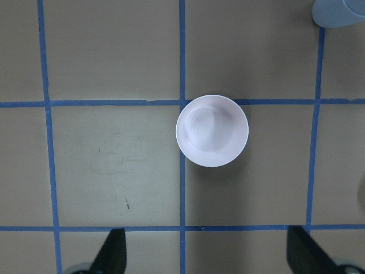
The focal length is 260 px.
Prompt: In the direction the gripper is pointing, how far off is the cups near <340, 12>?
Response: 24.6 centimeters.

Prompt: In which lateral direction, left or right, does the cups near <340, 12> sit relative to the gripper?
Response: Right.

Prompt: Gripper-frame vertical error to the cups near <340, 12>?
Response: 21.6 centimeters up.

